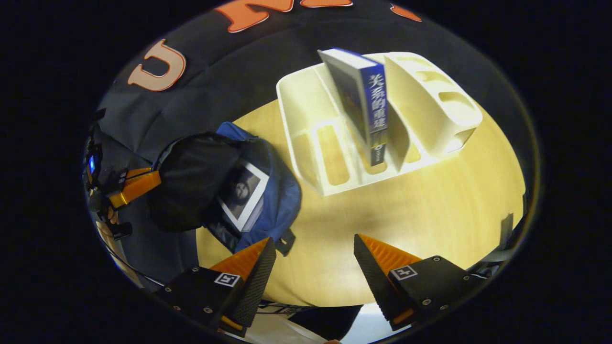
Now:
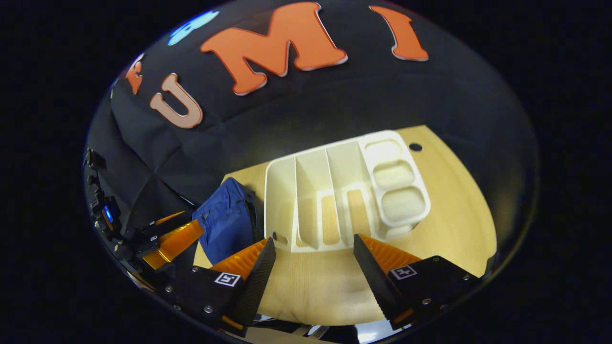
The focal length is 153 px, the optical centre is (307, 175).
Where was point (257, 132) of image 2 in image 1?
[253, 70]
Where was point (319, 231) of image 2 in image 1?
[356, 166]
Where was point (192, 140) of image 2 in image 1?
[173, 100]
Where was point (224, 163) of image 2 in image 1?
[214, 119]
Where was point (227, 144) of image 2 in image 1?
[216, 92]
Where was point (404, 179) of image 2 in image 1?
[449, 91]
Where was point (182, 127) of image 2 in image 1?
[161, 89]
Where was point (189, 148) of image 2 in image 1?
[169, 111]
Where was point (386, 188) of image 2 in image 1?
[438, 95]
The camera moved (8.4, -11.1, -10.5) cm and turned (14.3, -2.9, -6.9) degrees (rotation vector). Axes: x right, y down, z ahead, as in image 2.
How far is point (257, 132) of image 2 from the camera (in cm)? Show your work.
Same point in image 1: (253, 70)
Lens distortion: too large to triangulate
Depth ≈ 57.6 cm
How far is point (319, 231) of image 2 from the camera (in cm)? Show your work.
Same point in image 1: (356, 166)
Lens distortion: too large to triangulate
Depth ≈ 40.8 cm
